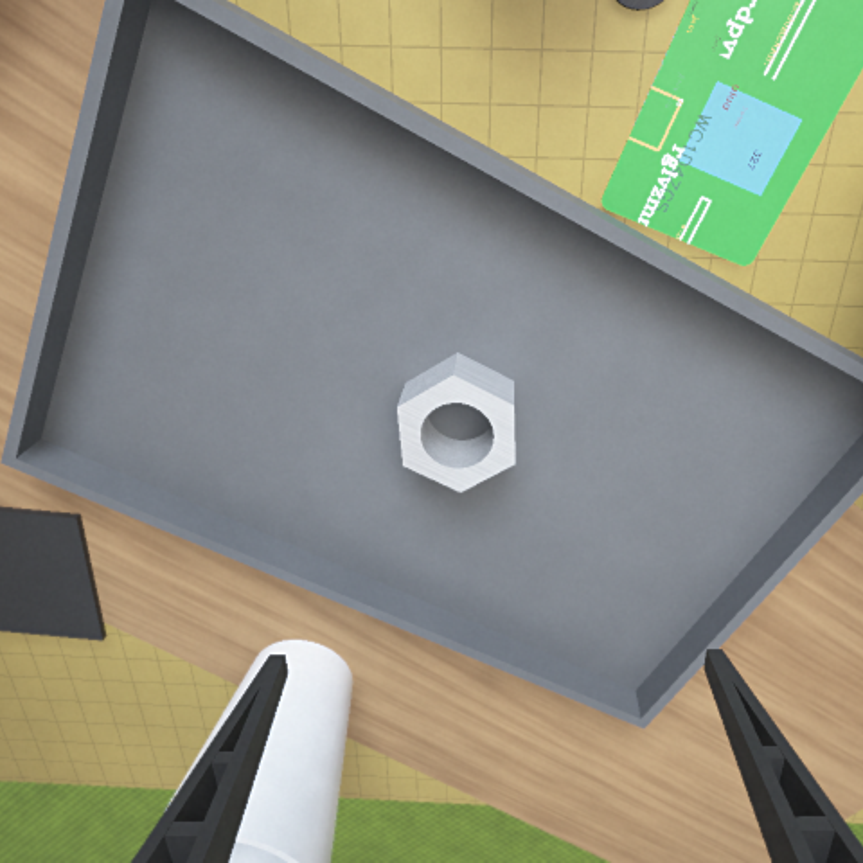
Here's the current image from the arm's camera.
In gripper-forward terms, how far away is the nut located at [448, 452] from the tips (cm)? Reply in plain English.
Close to 11.4 cm.

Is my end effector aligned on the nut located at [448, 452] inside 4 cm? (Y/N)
Y

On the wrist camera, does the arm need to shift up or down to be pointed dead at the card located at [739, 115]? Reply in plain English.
Up, in its own frame.

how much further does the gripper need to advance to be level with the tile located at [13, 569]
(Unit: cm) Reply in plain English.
Estimated 13.3 cm.

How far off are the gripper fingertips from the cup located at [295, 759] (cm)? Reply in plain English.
My estimate: 15.3 cm.

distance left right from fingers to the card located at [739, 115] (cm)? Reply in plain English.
Approximately 7.3 cm right.

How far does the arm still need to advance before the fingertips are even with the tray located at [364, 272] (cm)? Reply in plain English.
12.3 cm.

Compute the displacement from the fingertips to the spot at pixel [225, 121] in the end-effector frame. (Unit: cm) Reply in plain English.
It's 8.1 cm left, 9.8 cm up and 12.2 cm forward.

